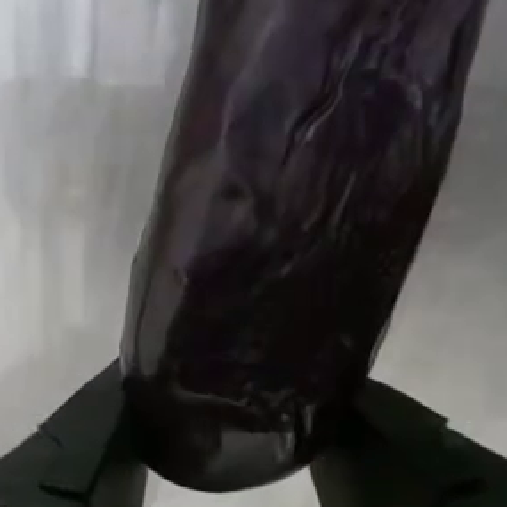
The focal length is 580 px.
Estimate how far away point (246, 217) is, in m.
0.069
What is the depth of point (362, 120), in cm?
6.5
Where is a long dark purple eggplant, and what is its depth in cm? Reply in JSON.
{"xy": [317, 116], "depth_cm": 6.5}
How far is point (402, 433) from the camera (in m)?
0.073
